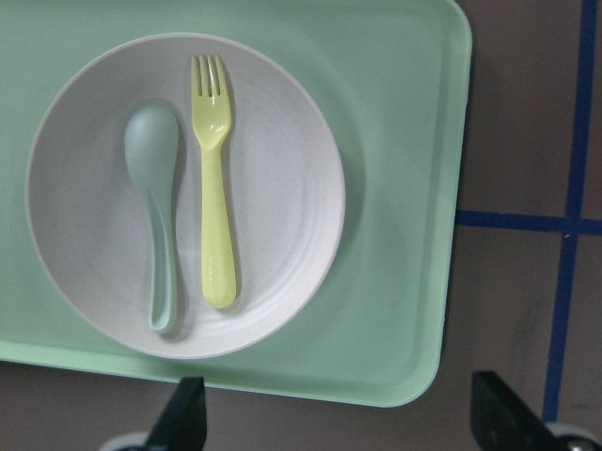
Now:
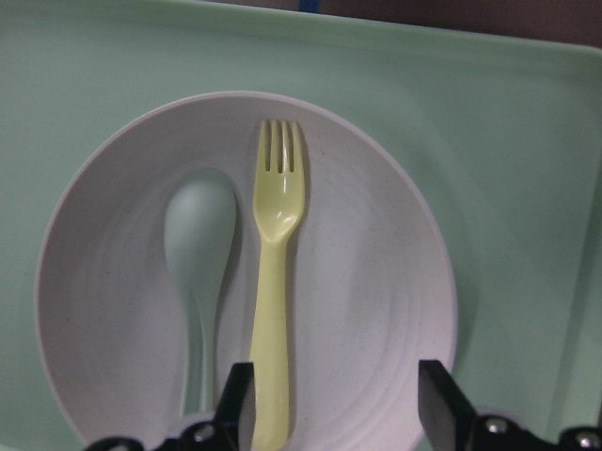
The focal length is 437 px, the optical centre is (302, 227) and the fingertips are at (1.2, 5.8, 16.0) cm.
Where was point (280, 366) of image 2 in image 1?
[225, 242]
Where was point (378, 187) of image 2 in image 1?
[285, 101]
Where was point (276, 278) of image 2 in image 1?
[215, 176]
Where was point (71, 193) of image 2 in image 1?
[47, 123]
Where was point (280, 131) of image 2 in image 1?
[207, 63]
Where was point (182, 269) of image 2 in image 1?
[140, 175]
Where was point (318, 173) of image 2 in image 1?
[239, 95]
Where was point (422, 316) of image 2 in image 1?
[325, 192]
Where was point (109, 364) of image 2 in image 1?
[92, 259]
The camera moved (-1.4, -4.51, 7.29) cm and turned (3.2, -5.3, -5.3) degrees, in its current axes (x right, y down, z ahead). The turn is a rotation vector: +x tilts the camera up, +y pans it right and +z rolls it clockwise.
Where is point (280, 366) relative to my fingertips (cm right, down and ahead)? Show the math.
Match in image 1: (225, 242)
Lens distortion: small
Corrected for the turn = (225, 242) rotated by (-3.2, 5.3, 5.3) degrees = (264, 261)
Parallax in y = 261 - 366 = -105 px
Pixels from centre = 261 - 227 = 34 px
Depth = (focal length * move down - pixels from centre * move ahead) / parallax = (437 * (-4.51) - 34 * 7.29) / (-105) = (-1970.87 - 247.86) / (-105) = -2218.73 / (-105) = 21.1 cm
Right of the camera = (x - centre x) * depth / focal length = (280 - 302) * 21.1 / 437 = -1.1 cm
Down from the camera = (y - centre y) * depth / focal length = (366 - 227) * 21.1 / 437 = 6.7 cm
From the fingertips = (right, down, depth) - fingertips = (-1.1, 6.7, 21.1) - (1.2, 5.8, 16.0) = (-2.3, 0.9, 5.1) cm
Between the fingers? no
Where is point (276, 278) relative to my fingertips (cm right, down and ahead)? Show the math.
Match in image 1: (215, 176)
Lens distortion: small
Corrected for the turn = (215, 176) rotated by (-3.2, 5.3, 5.3) degrees = (261, 195)
Parallax in y = 195 - 278 = -83 px
Pixels from centre = 195 - 227 = -32 px
Depth = (focal length * move down - pixels from centre * move ahead) / parallax = (437 * (-4.51) - (-32) * 7.29) / (-83) = (-1970.87 - (-233.28)) / (-83) = -1737.59 / (-83) = 20.9 cm
Right of the camera = (x - centre x) * depth / focal length = (276 - 302) * 20.9 / 437 = -1.2 cm
Down from the camera = (y - centre y) * depth / focal length = (278 - 227) * 20.9 / 437 = 2.4 cm
From the fingertips = (right, down, depth) - fingertips = (-1.2, 2.4, 20.9) - (1.2, 5.8, 16.0) = (-2.4, -3.4, 4.9) cm
Between the fingers? no
